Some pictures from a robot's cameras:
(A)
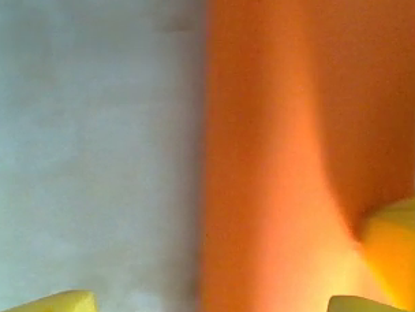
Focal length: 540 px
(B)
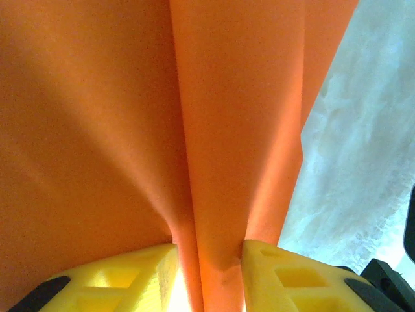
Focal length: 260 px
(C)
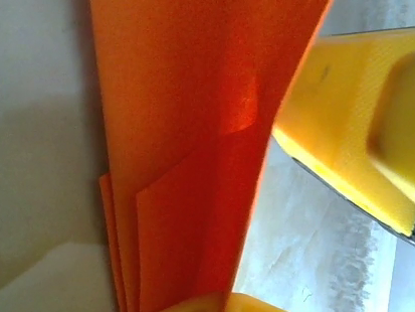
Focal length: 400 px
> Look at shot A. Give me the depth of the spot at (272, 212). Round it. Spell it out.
Sixteen centimetres
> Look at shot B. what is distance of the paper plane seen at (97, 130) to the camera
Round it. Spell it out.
Six centimetres
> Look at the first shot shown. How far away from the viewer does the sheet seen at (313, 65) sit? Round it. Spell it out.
Sixteen centimetres
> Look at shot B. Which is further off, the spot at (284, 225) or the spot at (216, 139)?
The spot at (284, 225)
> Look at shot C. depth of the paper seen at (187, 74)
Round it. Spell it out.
Seven centimetres
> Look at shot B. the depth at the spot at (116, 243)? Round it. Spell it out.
Eight centimetres
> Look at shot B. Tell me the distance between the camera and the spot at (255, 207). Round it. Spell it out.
Ten centimetres
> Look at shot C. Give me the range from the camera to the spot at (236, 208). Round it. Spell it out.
Seven centimetres
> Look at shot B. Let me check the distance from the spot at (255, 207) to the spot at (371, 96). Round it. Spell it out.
Nine centimetres
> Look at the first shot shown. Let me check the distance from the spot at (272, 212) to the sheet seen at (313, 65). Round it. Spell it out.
Five centimetres
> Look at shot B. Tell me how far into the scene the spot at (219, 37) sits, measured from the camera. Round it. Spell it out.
Six centimetres
